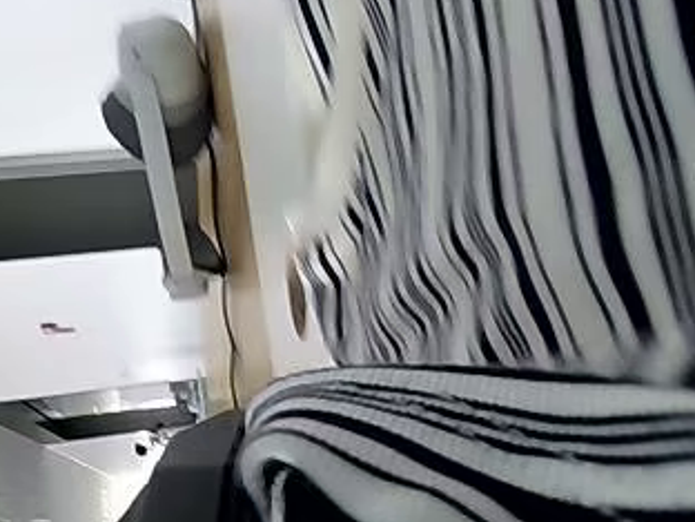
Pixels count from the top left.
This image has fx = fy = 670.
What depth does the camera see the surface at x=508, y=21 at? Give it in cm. Maybe 12.8 cm.
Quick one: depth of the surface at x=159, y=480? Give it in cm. 6.8 cm.
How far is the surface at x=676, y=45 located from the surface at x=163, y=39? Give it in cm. Approximately 62.8 cm.
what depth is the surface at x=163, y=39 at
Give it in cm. It's roughly 66.1 cm from the lens.
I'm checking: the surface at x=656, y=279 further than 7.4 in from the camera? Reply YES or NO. NO
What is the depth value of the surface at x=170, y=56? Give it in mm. It's roughly 655 mm from the lens.
